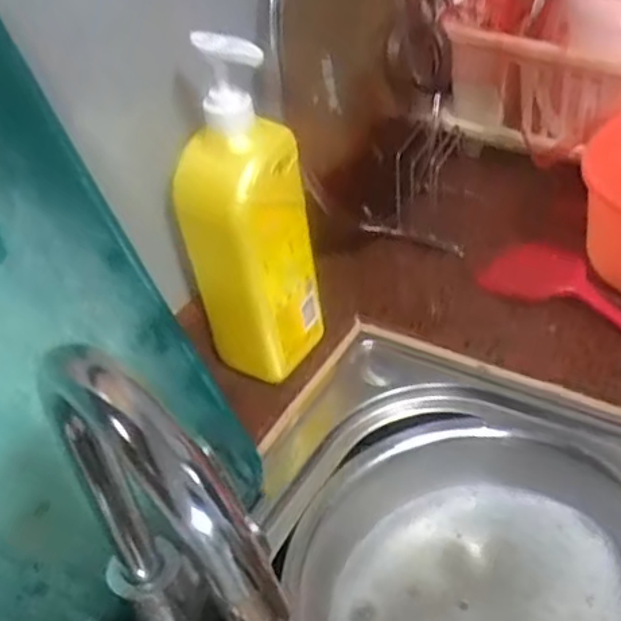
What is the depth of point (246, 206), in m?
0.582
